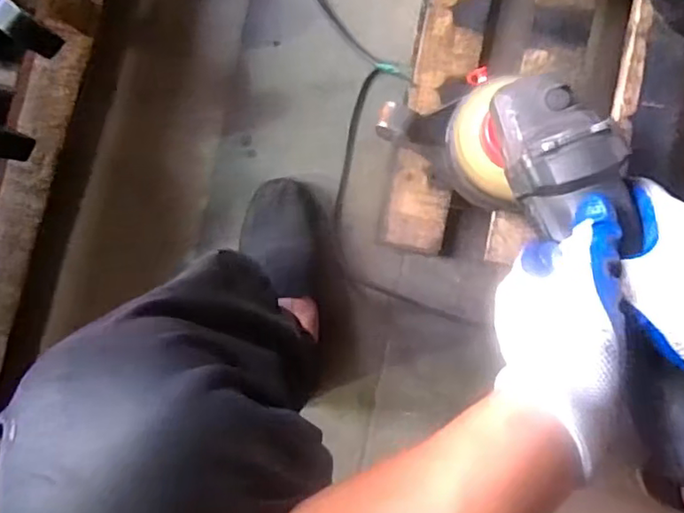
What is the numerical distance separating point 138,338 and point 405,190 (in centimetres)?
38.5

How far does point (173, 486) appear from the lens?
221mm

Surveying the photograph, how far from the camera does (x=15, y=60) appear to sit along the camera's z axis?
1.873ft

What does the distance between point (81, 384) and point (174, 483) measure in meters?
0.053

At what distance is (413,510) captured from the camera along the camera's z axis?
263mm

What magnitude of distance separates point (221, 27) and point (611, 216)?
0.507m

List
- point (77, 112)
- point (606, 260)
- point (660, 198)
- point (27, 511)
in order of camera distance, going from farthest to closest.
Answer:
point (77, 112) → point (660, 198) → point (606, 260) → point (27, 511)

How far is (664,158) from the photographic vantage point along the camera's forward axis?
0.592 m

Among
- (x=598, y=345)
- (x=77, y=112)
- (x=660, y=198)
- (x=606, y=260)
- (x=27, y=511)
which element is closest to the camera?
(x=27, y=511)

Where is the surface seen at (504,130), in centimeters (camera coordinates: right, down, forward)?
(11.2, -8.9, 40.6)

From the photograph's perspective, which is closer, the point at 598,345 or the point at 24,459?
the point at 24,459

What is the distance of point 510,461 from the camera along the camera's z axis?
0.277 m

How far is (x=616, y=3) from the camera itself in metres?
0.683

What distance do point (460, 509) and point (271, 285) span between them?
36.7 cm

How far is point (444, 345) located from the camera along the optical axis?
72.3 centimetres

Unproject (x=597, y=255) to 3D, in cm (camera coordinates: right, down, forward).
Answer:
(14.2, -0.2, 33.8)

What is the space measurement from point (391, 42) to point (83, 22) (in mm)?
364

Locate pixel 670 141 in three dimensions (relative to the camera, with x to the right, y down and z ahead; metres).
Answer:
(0.325, -0.118, 0.593)

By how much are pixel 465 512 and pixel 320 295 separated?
44.2 centimetres

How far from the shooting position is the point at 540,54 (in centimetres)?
57.9

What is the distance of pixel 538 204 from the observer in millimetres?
393

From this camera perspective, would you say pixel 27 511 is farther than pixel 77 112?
No
